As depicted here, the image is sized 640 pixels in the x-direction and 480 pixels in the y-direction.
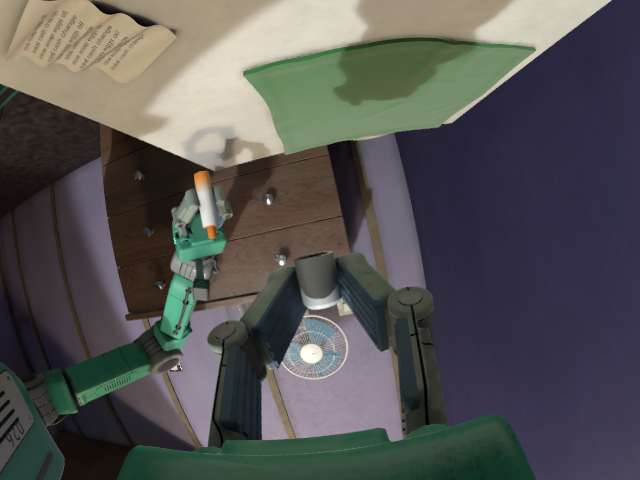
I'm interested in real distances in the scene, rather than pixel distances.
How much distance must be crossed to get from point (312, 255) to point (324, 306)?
0.03 metres

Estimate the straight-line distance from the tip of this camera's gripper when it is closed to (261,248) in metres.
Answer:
0.70

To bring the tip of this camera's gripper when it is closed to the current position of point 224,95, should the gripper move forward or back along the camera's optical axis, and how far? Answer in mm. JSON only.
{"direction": "forward", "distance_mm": 122}

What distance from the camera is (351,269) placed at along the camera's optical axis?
114mm

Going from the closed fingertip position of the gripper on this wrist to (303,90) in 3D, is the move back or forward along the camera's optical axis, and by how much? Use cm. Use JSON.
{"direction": "forward", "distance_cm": 14.7}

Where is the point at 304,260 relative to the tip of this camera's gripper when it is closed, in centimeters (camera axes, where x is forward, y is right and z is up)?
(-0.8, -0.7, 1.5)

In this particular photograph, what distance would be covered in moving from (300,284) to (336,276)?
0.02 meters

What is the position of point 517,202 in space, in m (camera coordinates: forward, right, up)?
(0.478, 0.389, 0.074)

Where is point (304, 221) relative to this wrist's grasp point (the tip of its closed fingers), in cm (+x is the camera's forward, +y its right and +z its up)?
(67.0, -4.3, 7.4)

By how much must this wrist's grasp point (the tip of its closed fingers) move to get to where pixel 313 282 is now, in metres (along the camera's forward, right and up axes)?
(-0.008, -0.003, 0.006)

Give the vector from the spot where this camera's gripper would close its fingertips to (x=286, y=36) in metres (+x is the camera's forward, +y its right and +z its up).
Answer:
(0.053, -0.025, 0.174)

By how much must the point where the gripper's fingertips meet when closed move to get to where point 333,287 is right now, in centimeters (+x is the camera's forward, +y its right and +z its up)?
(-0.6, 0.5, 0.3)

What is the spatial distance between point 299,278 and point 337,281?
0.02m

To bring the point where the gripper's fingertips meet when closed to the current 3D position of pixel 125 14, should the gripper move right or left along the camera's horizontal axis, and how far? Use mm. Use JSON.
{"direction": "left", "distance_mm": 109}

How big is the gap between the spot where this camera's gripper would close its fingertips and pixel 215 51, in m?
0.19

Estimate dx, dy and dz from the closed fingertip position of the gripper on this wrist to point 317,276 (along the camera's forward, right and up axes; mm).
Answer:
(-8, -2, 8)

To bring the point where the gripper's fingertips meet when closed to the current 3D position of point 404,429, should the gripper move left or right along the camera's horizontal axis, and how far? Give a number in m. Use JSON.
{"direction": "right", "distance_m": 0.022}

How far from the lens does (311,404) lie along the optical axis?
1.30 metres

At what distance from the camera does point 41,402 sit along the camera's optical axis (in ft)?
1.07

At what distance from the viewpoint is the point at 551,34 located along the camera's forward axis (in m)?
0.17
